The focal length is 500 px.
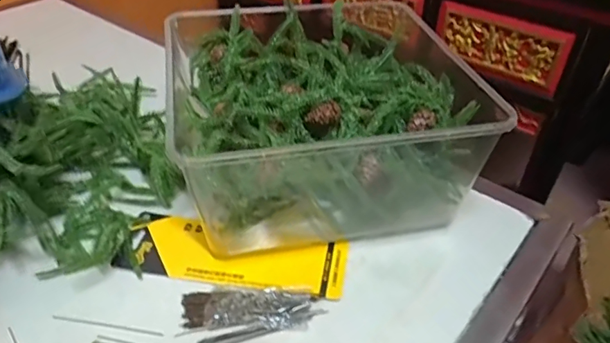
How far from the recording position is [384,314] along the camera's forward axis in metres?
0.451

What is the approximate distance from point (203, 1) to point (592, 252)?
3.667 ft

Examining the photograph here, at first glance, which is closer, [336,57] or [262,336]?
[262,336]

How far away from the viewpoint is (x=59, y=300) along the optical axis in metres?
0.452

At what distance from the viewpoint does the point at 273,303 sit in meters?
0.436

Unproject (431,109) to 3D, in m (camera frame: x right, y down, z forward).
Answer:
(0.125, -0.062, 0.495)

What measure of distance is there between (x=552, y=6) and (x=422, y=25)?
360 millimetres

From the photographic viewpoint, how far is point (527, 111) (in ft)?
3.217

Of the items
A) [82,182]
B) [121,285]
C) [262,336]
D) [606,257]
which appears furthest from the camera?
[606,257]

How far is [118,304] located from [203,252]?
3.56 inches

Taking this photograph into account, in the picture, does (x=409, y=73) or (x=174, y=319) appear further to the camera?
(x=409, y=73)

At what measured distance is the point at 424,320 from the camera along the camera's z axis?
1.483 ft

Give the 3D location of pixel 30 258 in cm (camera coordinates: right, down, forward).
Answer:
(-26.4, 8.3, 48.0)

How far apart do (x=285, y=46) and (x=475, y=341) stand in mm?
366

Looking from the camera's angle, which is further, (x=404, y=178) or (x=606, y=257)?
(x=606, y=257)

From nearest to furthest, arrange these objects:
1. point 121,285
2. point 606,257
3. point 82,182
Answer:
point 121,285 < point 82,182 < point 606,257

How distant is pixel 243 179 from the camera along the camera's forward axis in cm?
46.4

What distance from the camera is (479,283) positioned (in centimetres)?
48.0

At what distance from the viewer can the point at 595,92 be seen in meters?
0.928

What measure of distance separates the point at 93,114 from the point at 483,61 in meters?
0.718

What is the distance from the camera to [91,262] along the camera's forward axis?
449mm

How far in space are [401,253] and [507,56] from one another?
585mm

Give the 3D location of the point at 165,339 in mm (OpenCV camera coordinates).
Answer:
(-119, 142, 421)
